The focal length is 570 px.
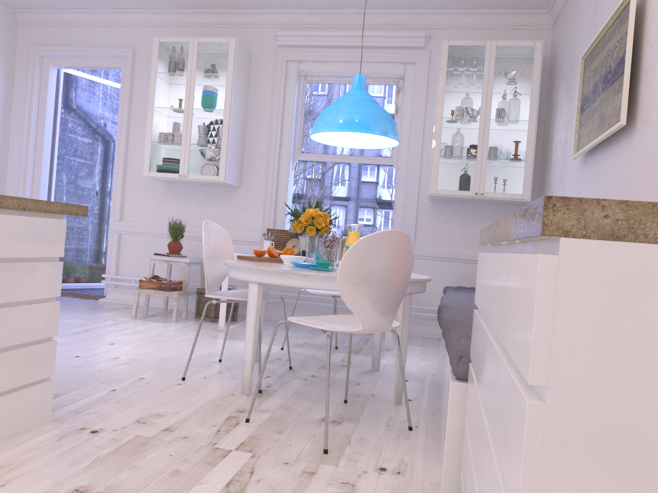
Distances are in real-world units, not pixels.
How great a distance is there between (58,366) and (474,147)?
11.3 ft

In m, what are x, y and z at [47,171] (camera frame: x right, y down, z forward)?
(-3.00, -0.80, 6.06)

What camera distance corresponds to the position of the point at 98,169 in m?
6.60

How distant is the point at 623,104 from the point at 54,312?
255 centimetres

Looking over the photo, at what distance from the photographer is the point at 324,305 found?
5.26 m

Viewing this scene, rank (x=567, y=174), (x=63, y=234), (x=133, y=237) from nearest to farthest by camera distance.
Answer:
1. (x=63, y=234)
2. (x=567, y=174)
3. (x=133, y=237)

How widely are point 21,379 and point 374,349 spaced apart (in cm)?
206

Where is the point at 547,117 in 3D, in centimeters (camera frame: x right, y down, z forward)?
(188, -111, 490)

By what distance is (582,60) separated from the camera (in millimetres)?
3417

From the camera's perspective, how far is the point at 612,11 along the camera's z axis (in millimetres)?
3088

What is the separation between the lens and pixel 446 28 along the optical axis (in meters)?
5.14

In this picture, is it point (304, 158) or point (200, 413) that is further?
point (304, 158)

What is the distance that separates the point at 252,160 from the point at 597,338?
506 centimetres

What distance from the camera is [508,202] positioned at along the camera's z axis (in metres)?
4.85

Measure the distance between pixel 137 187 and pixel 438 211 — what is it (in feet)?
9.75

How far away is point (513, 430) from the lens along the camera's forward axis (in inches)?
28.3

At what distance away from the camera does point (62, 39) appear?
5.89 metres

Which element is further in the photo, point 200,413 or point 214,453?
point 200,413

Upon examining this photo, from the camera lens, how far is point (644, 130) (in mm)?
2420

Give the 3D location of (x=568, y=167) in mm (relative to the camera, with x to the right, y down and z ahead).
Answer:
(1628, -535, 3876)

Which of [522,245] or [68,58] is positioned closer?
[522,245]

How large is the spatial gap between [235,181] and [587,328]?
4.92 m

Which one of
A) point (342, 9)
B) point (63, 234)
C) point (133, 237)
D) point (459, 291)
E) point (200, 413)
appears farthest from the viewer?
point (133, 237)
